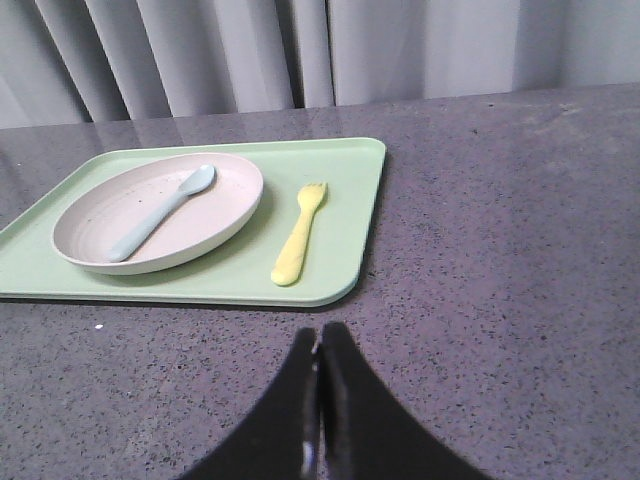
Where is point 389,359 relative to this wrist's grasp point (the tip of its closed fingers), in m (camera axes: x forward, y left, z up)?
(0.192, -0.042, -0.050)

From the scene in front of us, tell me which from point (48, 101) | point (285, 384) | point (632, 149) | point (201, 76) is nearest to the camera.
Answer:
point (285, 384)

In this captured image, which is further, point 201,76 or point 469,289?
point 201,76

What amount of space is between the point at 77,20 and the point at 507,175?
2.115 feet

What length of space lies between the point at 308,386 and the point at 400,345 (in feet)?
0.795

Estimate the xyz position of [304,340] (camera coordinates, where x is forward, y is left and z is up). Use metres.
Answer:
(0.104, 0.003, -0.024)

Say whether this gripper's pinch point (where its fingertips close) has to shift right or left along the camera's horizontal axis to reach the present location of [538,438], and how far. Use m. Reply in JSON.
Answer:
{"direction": "right", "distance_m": 0.110}

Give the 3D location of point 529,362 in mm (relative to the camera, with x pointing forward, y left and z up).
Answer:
(291, -125, -79)

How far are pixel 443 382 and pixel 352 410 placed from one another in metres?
0.231

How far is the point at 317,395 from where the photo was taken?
0.084 meters

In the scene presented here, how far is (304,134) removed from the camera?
61.7cm

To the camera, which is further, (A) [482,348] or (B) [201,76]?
(B) [201,76]

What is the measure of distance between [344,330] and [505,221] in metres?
0.333

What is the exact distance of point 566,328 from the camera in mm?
308

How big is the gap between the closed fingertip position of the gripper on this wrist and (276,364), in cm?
21.3

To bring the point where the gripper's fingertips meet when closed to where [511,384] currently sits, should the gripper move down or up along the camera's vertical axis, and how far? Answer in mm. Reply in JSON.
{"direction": "down", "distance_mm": 57}

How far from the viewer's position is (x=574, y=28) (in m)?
0.584

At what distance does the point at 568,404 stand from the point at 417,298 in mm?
113

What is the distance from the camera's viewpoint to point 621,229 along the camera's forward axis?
0.376 m

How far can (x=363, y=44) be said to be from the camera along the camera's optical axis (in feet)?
2.103

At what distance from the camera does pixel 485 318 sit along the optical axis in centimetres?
32.4

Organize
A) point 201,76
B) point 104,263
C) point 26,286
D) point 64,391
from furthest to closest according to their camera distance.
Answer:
point 201,76 > point 26,286 > point 104,263 > point 64,391

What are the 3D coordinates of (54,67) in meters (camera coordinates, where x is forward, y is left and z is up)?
(0.770, 0.407, 0.249)

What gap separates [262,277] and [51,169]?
1.338ft

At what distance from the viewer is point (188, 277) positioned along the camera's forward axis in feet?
1.330

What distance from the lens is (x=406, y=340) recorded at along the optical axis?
31.9 centimetres
